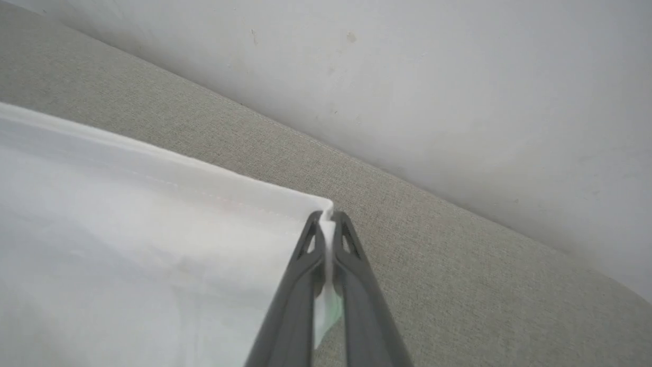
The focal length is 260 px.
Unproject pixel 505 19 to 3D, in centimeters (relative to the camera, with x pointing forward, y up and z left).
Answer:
(19.0, 12.4, -13.6)

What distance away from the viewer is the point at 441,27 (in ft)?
0.705

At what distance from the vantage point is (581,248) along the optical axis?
36.2cm

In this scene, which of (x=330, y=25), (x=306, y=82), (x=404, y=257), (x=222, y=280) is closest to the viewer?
(x=222, y=280)

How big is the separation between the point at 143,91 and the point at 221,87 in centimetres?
16.4

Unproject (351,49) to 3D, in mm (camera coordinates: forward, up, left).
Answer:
(267, 138, -26)

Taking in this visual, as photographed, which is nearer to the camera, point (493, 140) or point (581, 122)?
point (581, 122)

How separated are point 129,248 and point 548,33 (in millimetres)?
336

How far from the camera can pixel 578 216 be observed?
318 mm

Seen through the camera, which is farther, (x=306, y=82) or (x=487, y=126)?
(x=306, y=82)

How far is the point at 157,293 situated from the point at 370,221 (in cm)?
16.1

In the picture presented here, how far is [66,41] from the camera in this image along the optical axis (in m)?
0.289

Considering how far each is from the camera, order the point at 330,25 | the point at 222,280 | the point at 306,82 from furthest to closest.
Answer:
1. the point at 306,82
2. the point at 330,25
3. the point at 222,280

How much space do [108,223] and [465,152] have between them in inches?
13.96

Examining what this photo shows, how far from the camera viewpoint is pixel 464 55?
22.5 centimetres

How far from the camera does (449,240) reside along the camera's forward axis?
0.225 m

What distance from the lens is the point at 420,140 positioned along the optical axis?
33.0 cm

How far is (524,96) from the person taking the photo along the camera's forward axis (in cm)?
23.2

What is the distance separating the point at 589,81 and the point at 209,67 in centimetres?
44.1

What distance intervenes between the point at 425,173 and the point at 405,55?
18.2 centimetres

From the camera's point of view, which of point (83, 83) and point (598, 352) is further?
point (83, 83)

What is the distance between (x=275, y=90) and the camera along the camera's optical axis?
0.369 m

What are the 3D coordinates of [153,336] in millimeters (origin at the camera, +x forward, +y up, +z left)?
(151, -90, 102)
